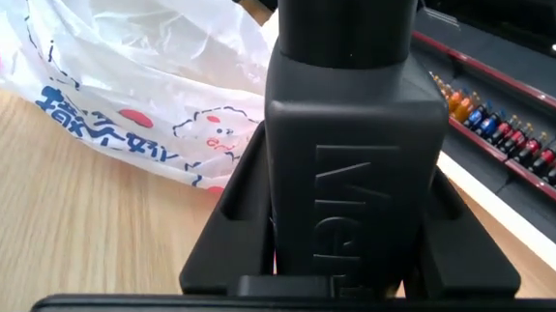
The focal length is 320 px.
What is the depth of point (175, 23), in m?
0.381
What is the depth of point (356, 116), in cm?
6.0
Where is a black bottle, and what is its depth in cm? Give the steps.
Pixel: (355, 105)
Edge pixels: (266, 129), (445, 131)
Apparent span = sqrt((445 - 266)^2 + (131 - 129)^2) = 179 px
True span ≈ 3.6 cm
Depth = focal length * true span / apparent span = 320 * 3.6 / 179 = 6.4 cm
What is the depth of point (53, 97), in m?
0.206
